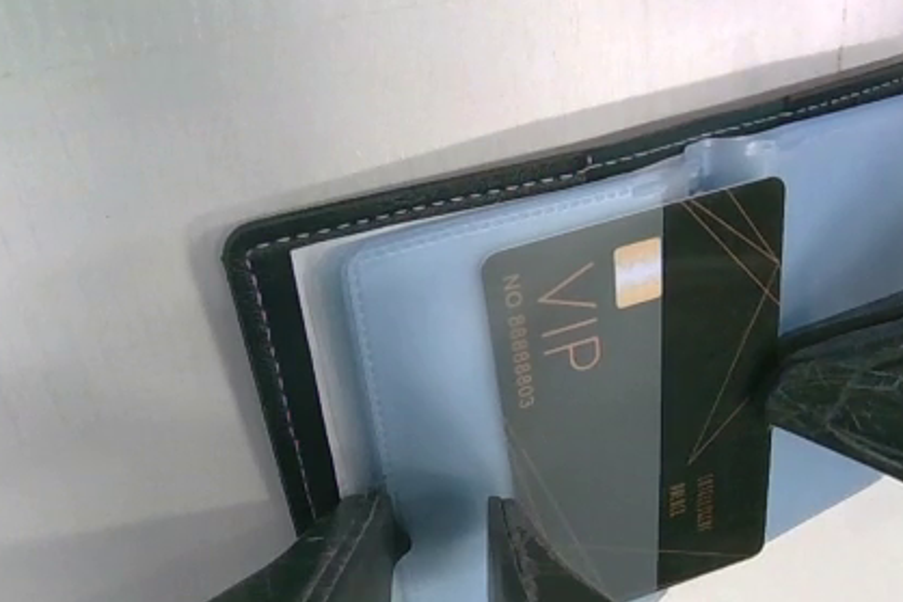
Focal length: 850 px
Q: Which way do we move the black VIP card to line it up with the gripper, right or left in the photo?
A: left
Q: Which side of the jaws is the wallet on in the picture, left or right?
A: left
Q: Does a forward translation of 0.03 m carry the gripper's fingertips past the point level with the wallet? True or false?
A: true
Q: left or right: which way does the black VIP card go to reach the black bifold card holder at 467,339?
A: left
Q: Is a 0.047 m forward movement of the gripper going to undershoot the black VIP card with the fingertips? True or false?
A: false
